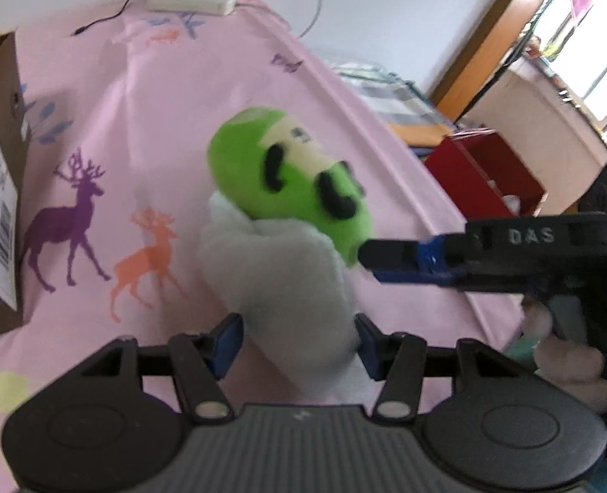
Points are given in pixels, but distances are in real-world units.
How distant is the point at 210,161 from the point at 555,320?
0.770 feet

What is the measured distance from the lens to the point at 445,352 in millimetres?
90

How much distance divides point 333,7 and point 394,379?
2.904 feet

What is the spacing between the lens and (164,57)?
0.308m

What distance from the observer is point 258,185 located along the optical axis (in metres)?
0.180

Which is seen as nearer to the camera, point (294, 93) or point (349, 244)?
point (349, 244)

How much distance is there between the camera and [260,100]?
31.1 centimetres

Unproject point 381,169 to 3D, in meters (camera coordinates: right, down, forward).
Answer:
(0.082, -0.080, 0.310)

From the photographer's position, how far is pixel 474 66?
3.452ft

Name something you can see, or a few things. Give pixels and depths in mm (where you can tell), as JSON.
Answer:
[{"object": "window", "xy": [590, 51]}, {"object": "pink sheet", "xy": [162, 135], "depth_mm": 240}]

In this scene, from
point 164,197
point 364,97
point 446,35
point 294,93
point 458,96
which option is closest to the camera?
point 164,197

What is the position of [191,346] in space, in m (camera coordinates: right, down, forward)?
(-0.035, 0.032, 0.090)

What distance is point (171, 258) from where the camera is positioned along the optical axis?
0.618 feet

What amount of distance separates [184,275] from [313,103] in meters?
0.260

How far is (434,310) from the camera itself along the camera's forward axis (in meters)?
0.237

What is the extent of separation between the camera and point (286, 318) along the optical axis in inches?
5.29

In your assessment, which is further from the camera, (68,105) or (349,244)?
(68,105)

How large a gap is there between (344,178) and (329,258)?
70 millimetres
